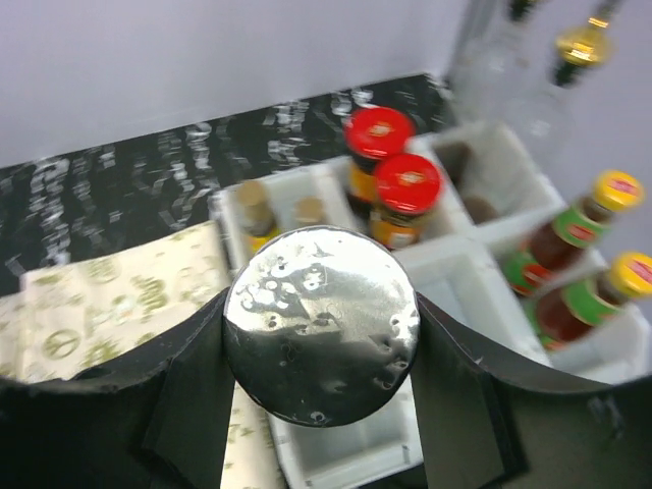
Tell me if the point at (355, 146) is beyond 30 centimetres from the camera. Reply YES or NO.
YES
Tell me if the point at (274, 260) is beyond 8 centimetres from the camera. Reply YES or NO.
YES
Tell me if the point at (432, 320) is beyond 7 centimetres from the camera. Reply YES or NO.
YES
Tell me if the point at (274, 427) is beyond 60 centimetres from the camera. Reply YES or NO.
NO
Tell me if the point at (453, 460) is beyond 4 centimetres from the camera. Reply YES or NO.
YES
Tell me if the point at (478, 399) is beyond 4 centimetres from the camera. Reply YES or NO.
YES
